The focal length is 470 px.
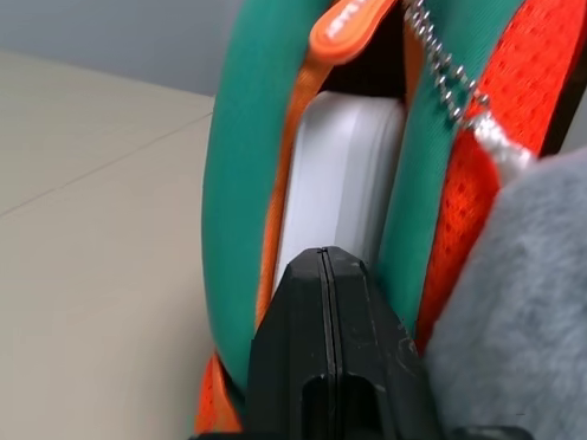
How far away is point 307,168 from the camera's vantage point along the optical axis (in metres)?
0.121

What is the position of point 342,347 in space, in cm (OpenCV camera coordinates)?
(0.9, 2.2, 8.0)

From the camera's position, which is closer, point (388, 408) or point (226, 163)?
point (388, 408)

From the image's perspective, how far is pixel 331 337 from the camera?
0.082 metres

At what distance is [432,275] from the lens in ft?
0.332

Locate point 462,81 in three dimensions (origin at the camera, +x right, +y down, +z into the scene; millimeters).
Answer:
(36, -29, 101)

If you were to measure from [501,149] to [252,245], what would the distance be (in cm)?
6.5

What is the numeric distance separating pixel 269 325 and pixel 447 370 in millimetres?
34

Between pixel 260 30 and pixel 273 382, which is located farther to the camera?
pixel 260 30

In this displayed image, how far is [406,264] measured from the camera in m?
0.103

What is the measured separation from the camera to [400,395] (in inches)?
2.77

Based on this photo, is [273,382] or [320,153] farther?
[320,153]

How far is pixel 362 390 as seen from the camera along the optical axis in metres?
0.073

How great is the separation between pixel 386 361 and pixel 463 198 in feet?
0.139

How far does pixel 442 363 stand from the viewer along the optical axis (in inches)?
3.24

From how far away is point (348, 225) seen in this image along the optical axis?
0.379 feet

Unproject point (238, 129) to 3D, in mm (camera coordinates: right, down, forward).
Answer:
(-15, -24, 126)

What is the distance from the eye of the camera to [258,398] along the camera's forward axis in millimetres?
74

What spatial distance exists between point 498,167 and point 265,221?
59mm

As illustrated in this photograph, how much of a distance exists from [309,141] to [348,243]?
0.029 metres
